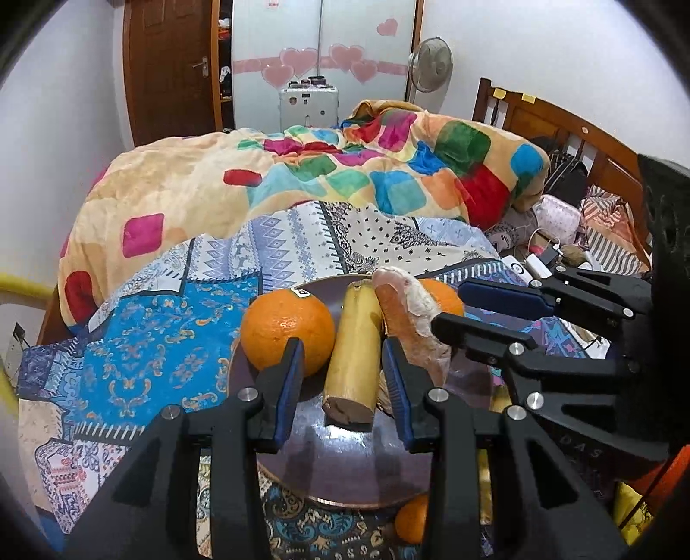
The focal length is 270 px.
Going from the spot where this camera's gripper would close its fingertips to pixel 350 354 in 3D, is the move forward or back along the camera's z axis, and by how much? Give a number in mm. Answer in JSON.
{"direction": "forward", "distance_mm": 34}

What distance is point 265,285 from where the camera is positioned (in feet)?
1.113

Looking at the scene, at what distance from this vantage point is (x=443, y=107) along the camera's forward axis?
5.060 feet

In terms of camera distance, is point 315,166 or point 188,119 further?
point 188,119

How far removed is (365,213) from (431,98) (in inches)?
69.38

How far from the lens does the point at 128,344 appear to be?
7.40 inches

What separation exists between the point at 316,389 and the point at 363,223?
29.7cm

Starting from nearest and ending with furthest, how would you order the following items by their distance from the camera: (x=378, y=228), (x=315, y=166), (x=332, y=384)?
(x=332, y=384)
(x=378, y=228)
(x=315, y=166)

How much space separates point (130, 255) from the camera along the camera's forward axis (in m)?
0.345

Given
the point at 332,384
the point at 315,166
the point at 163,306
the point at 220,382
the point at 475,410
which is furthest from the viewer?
the point at 315,166

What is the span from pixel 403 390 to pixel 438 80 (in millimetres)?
1899

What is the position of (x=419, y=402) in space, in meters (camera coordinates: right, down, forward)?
(0.024, 0.040, 0.076)

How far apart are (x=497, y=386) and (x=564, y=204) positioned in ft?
2.907

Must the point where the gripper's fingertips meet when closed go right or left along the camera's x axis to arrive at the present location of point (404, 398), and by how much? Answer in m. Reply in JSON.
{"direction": "right", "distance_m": 0.020}

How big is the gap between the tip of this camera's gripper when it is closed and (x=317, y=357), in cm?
4.3

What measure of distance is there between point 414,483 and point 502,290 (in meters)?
0.124

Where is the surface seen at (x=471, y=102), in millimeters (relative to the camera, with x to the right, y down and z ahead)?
(810, -1142, 1297)

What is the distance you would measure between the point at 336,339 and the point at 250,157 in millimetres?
592

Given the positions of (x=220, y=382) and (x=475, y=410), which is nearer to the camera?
(x=475, y=410)

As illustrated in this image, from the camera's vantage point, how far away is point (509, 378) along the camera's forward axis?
0.282 feet

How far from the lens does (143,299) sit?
0.905ft

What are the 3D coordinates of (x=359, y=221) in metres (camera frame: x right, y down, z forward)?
(0.022, -0.090, 0.415)

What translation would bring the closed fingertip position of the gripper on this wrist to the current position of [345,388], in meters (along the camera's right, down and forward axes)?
(0.000, 0.030, 0.015)

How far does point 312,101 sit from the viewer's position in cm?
131.1

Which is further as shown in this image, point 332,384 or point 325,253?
point 325,253

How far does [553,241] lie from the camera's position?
71.3cm

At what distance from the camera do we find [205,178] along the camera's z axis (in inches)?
18.31
